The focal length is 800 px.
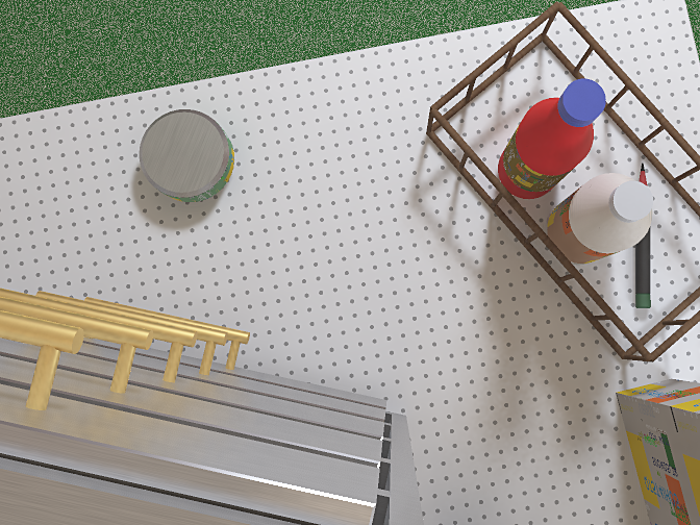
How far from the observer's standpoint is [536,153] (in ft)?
2.06

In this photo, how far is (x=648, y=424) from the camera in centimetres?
66.7

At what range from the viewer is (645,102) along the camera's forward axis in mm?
691

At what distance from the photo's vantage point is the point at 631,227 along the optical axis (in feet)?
2.01

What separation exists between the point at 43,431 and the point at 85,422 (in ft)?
0.11

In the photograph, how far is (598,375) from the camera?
752mm

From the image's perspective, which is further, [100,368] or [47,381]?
[100,368]

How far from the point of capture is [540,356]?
2.483 ft

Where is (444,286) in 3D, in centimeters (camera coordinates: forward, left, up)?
(76.8, -9.2, -2.4)

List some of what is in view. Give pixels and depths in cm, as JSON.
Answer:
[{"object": "can", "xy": [186, 155], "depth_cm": 75.8}, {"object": "bottle", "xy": [551, 140], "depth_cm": 60.3}]

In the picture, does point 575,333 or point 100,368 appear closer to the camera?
point 100,368

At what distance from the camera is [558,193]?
0.77 metres

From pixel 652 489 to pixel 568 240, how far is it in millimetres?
238

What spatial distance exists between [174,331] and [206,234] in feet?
0.90

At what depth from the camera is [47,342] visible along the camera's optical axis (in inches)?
13.01

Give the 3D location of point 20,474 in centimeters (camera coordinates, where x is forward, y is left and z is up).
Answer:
(27.5, 11.1, -7.1)

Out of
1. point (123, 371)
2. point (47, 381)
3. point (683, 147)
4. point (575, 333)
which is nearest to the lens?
point (47, 381)

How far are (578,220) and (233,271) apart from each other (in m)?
0.33
